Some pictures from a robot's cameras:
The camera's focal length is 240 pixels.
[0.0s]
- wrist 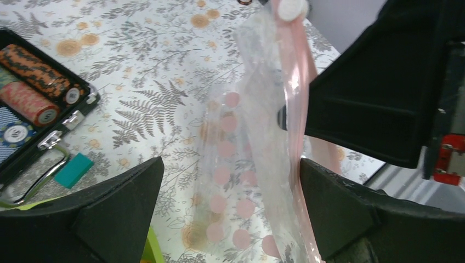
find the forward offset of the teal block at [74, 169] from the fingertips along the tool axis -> Approx. 10.2 centimeters.
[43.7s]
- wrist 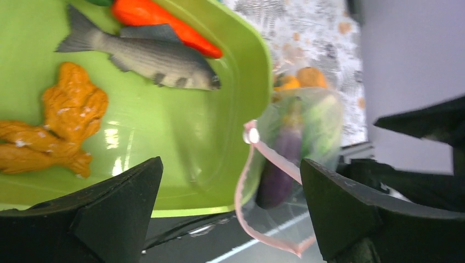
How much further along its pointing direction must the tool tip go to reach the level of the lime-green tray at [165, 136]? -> About 13.7 centimeters along the axis.
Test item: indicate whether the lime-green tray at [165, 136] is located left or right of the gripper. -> The answer is left.
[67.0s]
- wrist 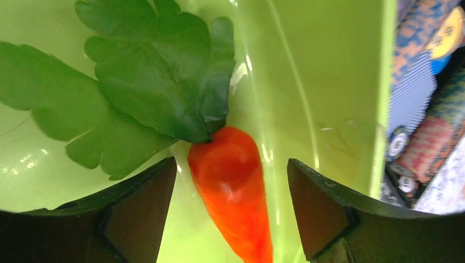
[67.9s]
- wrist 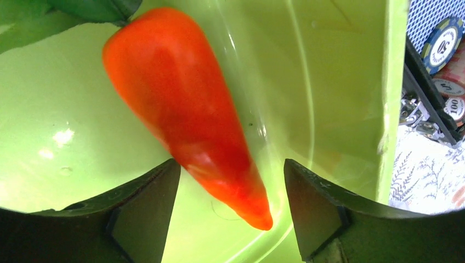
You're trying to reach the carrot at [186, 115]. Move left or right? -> Confirmed: left.
